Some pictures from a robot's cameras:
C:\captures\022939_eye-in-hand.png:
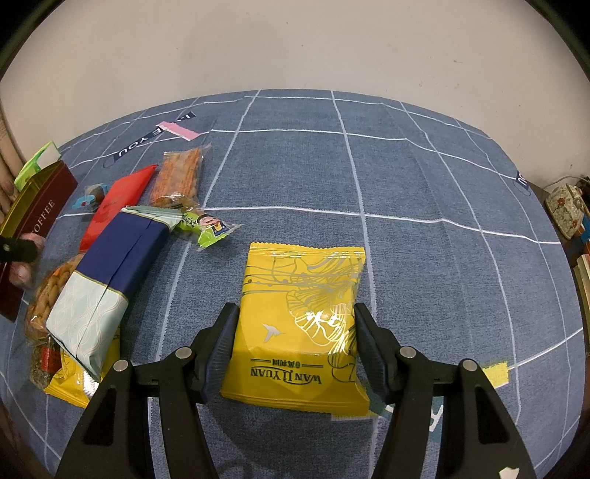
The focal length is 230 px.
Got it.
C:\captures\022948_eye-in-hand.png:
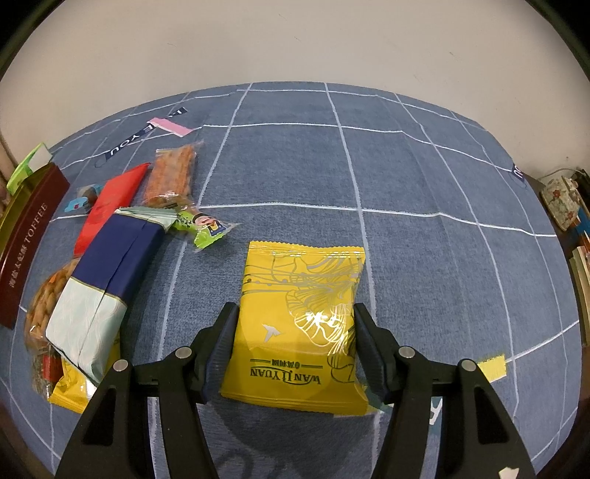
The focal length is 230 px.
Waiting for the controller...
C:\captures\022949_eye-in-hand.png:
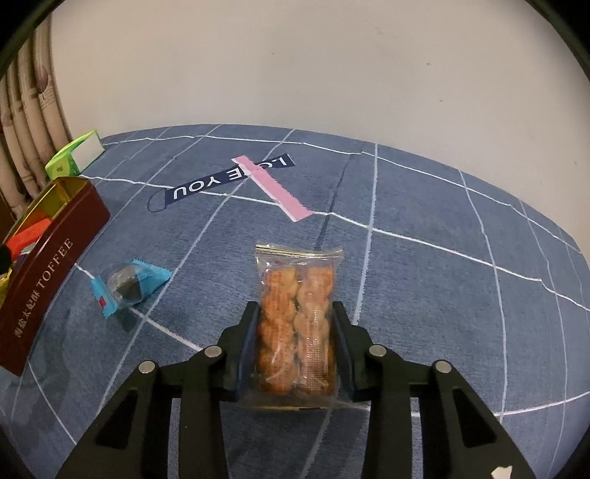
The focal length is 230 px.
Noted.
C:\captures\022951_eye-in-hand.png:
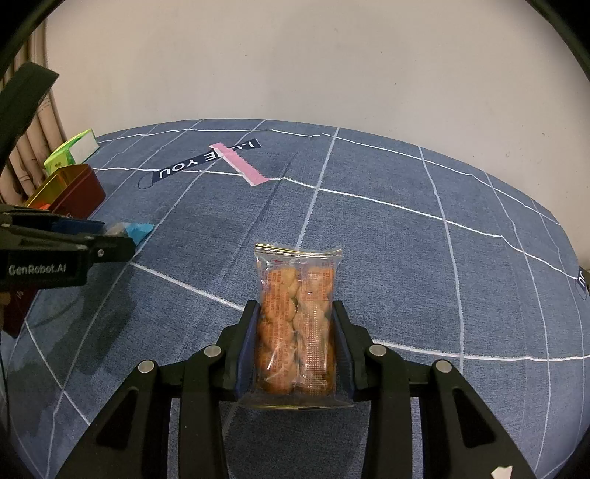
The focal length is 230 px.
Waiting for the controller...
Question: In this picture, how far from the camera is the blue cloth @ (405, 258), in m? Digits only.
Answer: 0.151

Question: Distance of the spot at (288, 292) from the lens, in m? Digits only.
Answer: 0.114

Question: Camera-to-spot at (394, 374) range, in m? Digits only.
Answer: 0.062

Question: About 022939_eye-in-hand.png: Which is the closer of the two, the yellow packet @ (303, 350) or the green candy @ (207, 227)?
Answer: yellow packet

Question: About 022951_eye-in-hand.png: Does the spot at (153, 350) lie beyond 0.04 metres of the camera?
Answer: yep

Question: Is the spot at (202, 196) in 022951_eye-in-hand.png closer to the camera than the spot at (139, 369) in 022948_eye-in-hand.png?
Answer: nope

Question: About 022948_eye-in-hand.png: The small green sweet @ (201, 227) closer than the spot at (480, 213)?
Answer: yep

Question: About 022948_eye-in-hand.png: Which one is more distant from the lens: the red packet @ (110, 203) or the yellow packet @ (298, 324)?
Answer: red packet

